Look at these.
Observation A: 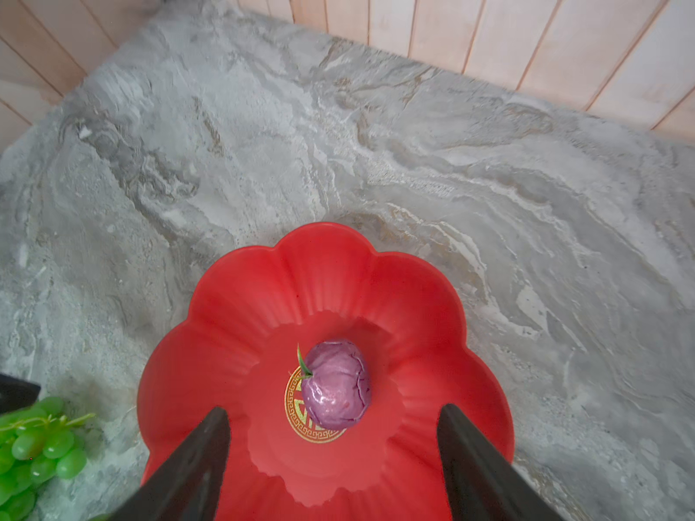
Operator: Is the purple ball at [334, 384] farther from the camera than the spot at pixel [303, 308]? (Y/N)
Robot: N
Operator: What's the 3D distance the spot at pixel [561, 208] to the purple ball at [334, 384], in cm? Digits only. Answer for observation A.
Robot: 26.0
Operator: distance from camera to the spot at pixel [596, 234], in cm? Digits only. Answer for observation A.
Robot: 27.5
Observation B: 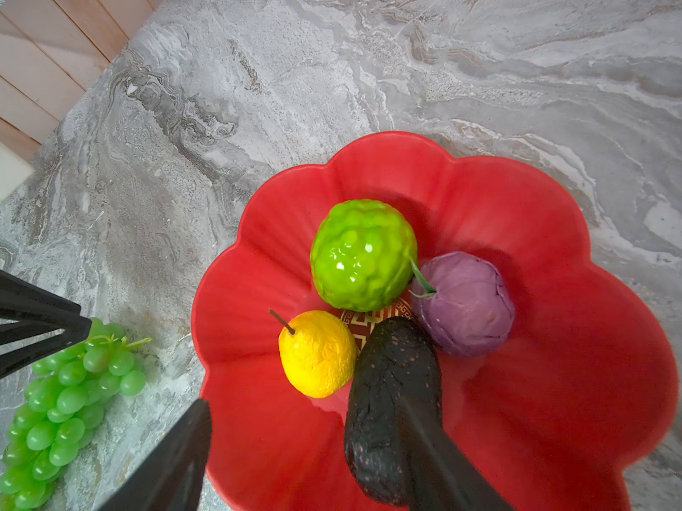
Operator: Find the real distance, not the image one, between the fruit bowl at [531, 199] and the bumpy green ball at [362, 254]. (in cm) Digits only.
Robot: 10.5
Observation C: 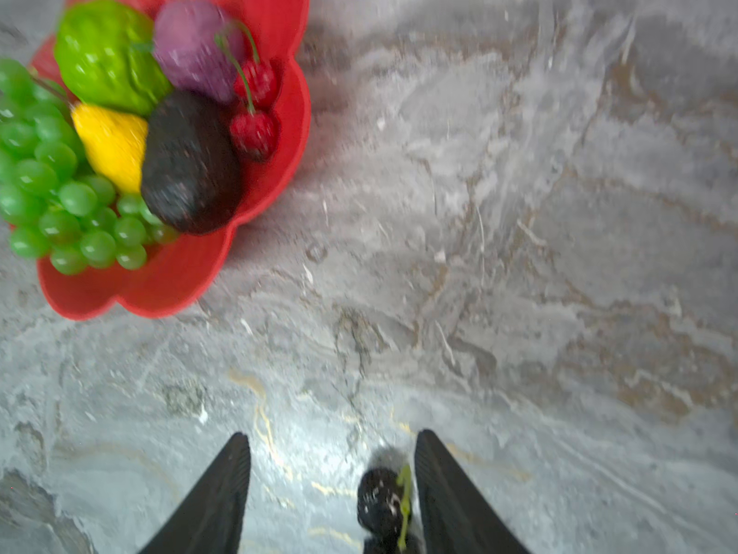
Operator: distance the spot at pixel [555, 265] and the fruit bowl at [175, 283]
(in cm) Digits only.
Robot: 20.7
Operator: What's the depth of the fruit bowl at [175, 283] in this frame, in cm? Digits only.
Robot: 17.1
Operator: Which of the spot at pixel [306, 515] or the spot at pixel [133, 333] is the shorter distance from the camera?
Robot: spot at pixel [306, 515]
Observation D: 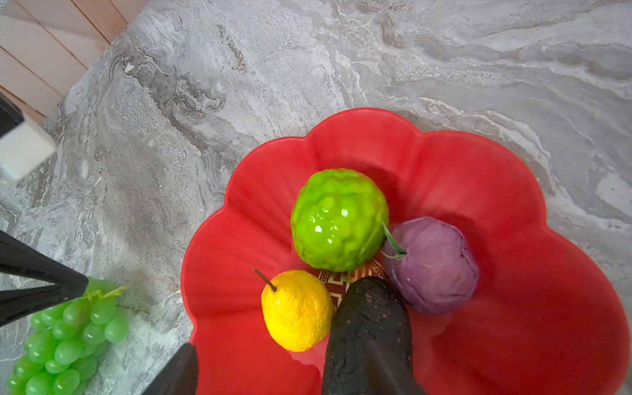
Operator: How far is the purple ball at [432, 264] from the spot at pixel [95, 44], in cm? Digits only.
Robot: 67.8
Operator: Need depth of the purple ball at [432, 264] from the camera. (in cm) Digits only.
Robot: 16.6
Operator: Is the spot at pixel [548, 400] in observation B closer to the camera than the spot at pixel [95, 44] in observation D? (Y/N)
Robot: Y
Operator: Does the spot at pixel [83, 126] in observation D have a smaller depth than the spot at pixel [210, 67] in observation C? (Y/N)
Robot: N
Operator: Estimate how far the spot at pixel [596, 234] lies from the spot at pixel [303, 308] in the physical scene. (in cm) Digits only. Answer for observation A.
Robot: 27.2
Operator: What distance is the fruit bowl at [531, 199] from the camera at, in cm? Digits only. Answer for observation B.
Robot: 18.6
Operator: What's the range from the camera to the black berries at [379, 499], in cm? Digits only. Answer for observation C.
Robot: 15.6
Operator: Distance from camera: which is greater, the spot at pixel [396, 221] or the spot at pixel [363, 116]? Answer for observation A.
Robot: spot at pixel [363, 116]
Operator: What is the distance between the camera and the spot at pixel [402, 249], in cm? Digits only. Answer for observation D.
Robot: 17.0
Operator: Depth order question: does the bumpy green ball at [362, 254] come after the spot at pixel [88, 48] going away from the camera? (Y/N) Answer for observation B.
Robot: N
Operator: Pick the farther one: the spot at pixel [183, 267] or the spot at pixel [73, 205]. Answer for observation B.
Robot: spot at pixel [73, 205]
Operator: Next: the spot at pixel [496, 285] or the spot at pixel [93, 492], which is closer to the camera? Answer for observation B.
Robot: spot at pixel [496, 285]
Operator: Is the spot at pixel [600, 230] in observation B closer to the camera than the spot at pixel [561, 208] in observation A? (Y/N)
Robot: Y
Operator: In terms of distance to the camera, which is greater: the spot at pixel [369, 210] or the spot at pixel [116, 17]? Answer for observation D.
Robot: spot at pixel [116, 17]
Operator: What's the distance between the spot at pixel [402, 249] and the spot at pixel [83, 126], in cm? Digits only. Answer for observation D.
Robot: 48.2
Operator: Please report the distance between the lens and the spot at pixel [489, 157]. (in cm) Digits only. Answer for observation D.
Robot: 19.1
